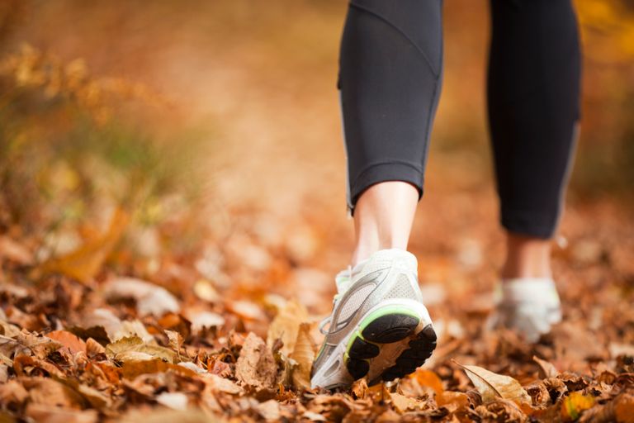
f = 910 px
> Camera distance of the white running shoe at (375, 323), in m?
0.907m
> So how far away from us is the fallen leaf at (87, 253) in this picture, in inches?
51.0in
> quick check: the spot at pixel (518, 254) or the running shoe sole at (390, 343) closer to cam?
The running shoe sole at (390, 343)
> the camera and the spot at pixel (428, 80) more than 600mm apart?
Yes
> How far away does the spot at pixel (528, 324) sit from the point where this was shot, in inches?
51.0in
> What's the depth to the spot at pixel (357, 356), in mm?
931mm
